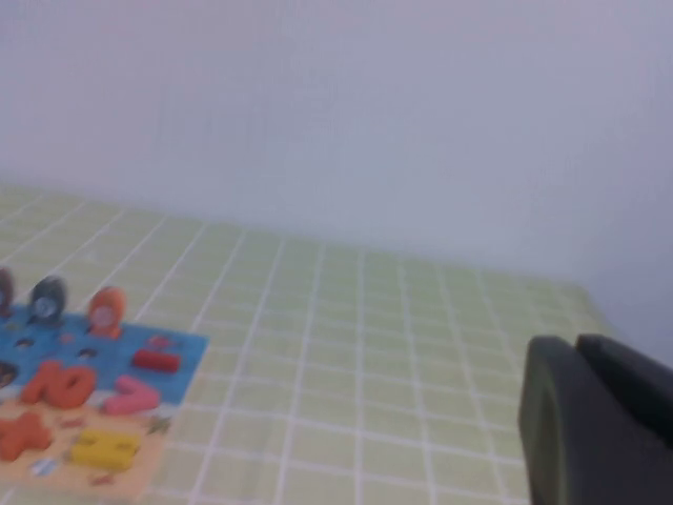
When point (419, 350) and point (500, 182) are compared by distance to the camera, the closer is point (419, 350).
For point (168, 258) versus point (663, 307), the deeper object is point (663, 307).
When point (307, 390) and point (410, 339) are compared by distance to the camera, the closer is point (307, 390).
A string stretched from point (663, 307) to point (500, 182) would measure 26.0 centimeters.
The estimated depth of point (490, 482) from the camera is 41.7 centimeters.
